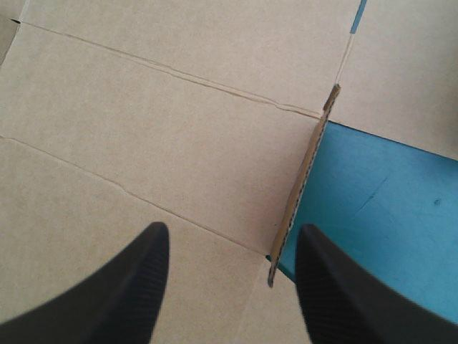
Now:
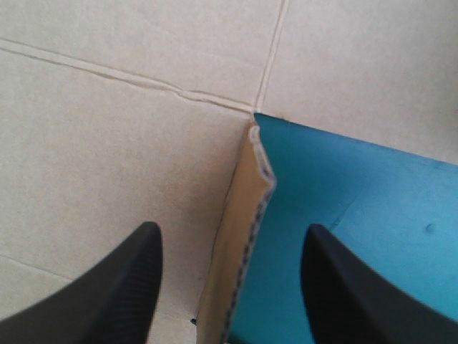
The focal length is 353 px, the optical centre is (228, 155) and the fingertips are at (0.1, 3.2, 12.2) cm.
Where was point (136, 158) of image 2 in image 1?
[244, 142]
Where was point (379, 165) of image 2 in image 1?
[402, 157]
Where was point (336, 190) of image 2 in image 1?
[373, 173]
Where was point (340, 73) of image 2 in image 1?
[376, 98]
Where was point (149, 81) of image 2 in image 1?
[259, 98]
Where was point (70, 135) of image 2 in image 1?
[207, 127]
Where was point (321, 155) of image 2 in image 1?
[363, 148]
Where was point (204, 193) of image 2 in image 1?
[284, 166]
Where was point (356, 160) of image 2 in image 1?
[387, 153]
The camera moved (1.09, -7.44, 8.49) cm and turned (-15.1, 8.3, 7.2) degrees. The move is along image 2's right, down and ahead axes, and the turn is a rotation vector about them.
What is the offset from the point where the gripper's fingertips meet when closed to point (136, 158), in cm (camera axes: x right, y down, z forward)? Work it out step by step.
Match in image 1: (244, 142)
Lens distortion: small
With the camera's turn undone = (244, 142) rotated by (15.1, -8.3, -7.2) degrees = (184, 47)
Parallax in y = 47 − 158 = -111 px
Pixels from centre = 47 − 155 = -108 px
Depth = (focal length × move down − pixels from centre × move ahead) / parallax = (353 × (-7.44) − (-108) × 8.49) / (-111) = (-2626.32 − (-916.92)) / (-111) = -1709.4 / (-111) = 15.4 cm
Right of the camera = (x − centre x) × depth / focal length = (136 − 228) × 15.4 / 353 = -4.0 cm
Down from the camera = (y − centre y) × depth / focal length = (158 − 155) × 15.4 / 353 = 0.1 cm
From the fingertips = (right, down, depth) − fingertips = (-4.0, 0.1, 15.4) − (0.1, 3.2, 12.2) = (-4.1, -3.1, 3.2) cm
Between the fingers? no
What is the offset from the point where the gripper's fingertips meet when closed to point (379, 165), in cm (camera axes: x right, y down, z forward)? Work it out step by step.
Match in image 1: (402, 157)
Lens distortion: small
With the camera's turn undone = (402, 157) rotated by (15.1, -8.3, -7.2) degrees = (341, 46)
Parallax in y = 46 − 165 = -119 px
Pixels from centre = 46 − 155 = -109 px
Depth = (focal length × move down − pixels from centre × move ahead) / parallax = (353 × (-7.44) − (-109) × 8.49) / (-119) = (-2626.32 − (-925.41)) / (-119) = -1700.91 / (-119) = 14.3 cm
Right of the camera = (x − centre x) × depth / focal length = (379 − 228) × 14.3 / 353 = 6.1 cm
Down from the camera = (y − centre y) × depth / focal length = (165 − 155) × 14.3 / 353 = 0.4 cm
From the fingertips = (right, down, depth) − fingertips = (6.1, 0.4, 14.3) − (0.1, 3.2, 12.2) = (6.0, -2.8, 2.1) cm
Between the fingers? no
